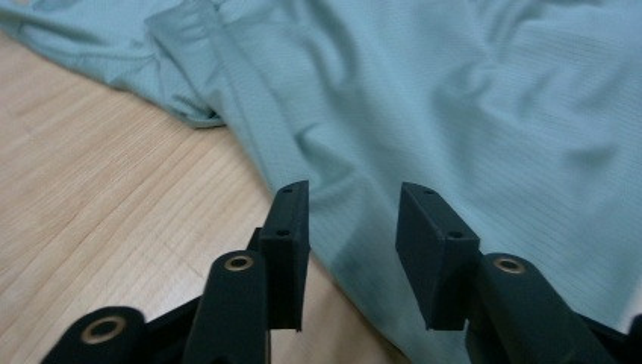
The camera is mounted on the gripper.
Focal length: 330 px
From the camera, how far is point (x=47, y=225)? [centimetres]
14.7 centimetres
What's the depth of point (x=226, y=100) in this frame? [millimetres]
162 millimetres
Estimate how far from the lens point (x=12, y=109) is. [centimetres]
19.2 centimetres
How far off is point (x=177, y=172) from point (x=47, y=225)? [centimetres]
6.1 centimetres
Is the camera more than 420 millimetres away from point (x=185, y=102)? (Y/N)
N
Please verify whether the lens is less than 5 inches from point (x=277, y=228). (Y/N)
Y
